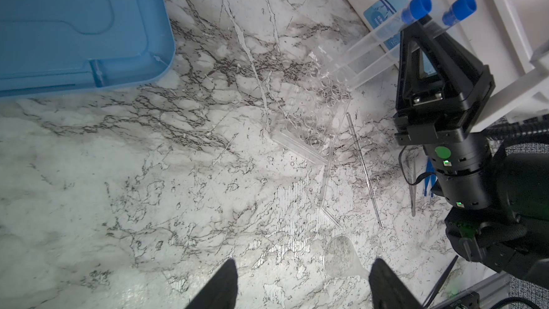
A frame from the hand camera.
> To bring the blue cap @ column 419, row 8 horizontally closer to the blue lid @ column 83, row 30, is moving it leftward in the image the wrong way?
no
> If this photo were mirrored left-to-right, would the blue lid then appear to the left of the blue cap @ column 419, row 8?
no
